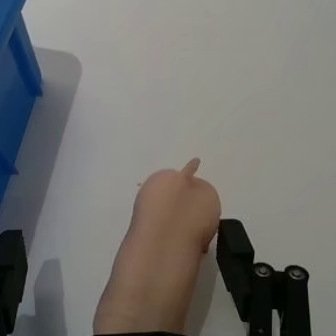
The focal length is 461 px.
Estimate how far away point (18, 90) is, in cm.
21.9
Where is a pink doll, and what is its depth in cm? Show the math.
Position in the image: (163, 238)
Endpoints: (124, 239), (201, 264)
Span in pixels = √((201 − 124)² + (264 − 239)²) = 81 px
Real span ≈ 2.6 cm
Distance from the camera = focal length × real span ÷ span in pixels = 461 × 2.6 ÷ 81 = 14.8 cm
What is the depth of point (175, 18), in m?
0.267
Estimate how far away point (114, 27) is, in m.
0.269
